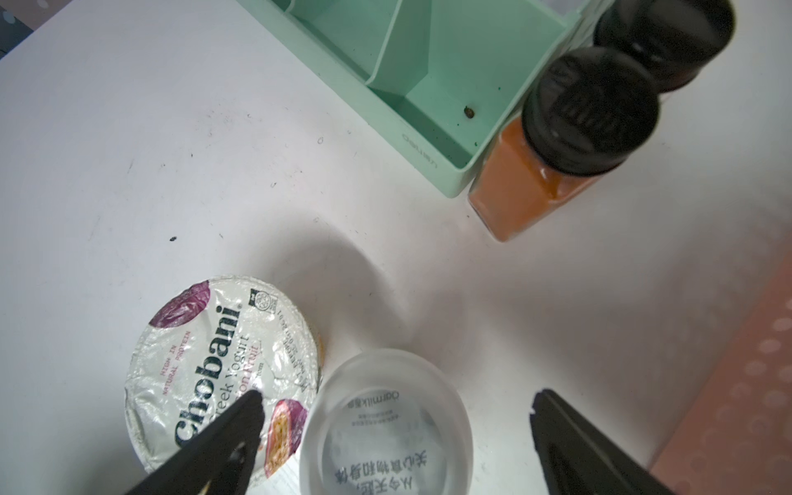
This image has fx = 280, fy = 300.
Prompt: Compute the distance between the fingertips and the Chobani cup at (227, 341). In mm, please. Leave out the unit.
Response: 96

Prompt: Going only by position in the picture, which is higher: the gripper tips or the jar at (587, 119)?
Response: the jar at (587, 119)

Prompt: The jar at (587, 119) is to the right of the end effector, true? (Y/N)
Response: Y

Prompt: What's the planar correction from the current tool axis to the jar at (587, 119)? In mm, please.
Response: right: 66, up: 81

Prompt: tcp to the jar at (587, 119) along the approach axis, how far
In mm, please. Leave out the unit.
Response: 44

